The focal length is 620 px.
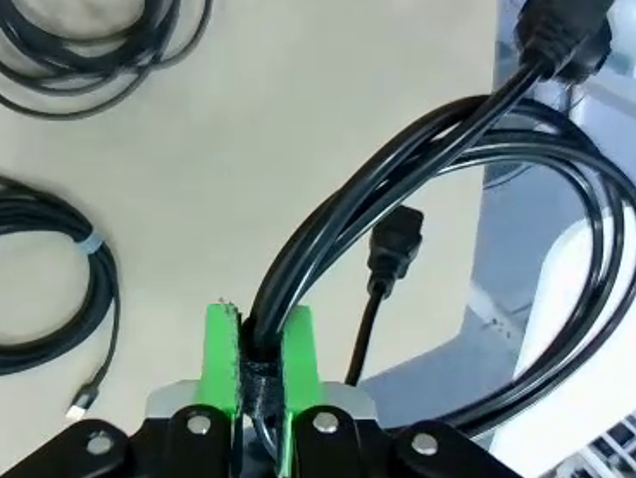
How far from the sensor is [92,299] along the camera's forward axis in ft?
1.349

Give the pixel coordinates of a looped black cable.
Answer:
(523, 147)

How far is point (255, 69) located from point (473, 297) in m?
0.724

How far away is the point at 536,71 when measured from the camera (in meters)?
0.153

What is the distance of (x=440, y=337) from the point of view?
2.090ft

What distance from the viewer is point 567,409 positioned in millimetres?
941

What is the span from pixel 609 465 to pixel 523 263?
174.3cm

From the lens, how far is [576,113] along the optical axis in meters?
1.832

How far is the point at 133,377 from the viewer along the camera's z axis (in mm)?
477

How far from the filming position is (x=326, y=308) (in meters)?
0.534

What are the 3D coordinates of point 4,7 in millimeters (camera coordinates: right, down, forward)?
(-164, -122, 287)

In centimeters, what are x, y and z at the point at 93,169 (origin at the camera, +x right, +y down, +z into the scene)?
(-13.9, -4.2, 37.2)

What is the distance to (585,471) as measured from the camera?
3.272m

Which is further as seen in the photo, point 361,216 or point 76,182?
point 76,182

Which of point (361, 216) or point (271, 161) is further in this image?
point (271, 161)

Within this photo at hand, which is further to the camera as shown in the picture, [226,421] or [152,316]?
[152,316]

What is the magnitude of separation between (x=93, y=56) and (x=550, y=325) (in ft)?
2.058

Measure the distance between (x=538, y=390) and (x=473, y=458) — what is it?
0.293 ft
